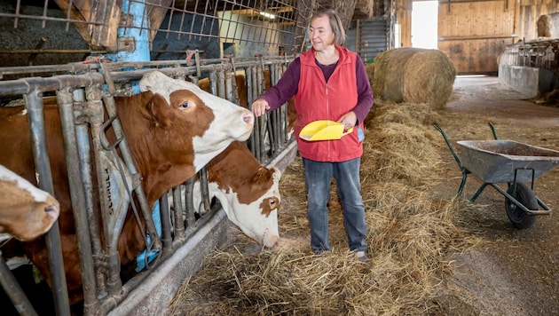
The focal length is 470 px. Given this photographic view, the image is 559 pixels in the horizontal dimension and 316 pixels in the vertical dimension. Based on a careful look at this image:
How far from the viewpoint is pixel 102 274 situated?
2102mm

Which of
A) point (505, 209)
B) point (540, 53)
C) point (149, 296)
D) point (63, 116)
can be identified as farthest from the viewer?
point (540, 53)

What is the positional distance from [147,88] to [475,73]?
25811mm

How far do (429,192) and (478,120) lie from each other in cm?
498

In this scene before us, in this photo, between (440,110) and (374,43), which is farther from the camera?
(374,43)

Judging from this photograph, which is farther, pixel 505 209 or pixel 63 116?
pixel 505 209

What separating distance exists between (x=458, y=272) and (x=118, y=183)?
2226 mm

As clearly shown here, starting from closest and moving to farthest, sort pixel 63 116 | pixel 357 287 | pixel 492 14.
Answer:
pixel 63 116
pixel 357 287
pixel 492 14

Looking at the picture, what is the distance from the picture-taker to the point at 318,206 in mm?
3193

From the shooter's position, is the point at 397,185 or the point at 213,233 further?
the point at 397,185

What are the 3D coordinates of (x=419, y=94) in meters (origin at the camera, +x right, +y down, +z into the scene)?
(3.26, -1.48, 10.89)

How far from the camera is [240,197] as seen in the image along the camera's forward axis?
3381 millimetres

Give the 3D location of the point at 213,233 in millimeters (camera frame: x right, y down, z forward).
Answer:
(-474, 538, 3350)

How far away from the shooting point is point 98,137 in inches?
79.2

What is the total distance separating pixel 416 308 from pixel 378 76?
9.93m

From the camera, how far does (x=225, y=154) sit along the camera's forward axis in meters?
3.40

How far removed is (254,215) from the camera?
3.40 m

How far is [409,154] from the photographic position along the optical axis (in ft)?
19.5

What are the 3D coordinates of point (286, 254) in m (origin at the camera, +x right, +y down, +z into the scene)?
(0.05, 0.65, 3.17)

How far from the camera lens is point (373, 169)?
5324 mm

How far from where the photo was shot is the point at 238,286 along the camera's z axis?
2.80 meters

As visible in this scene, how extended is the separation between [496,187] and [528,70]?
1187 cm

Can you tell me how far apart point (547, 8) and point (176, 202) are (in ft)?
86.2
